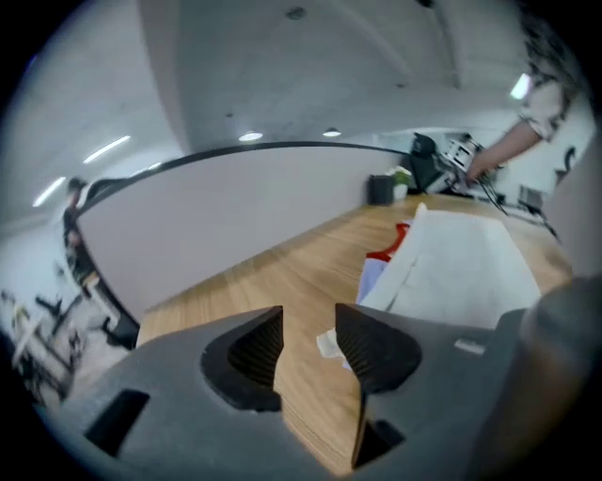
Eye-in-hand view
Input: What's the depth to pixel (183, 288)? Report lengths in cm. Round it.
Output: 24
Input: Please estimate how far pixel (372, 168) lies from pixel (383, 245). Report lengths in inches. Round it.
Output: 17
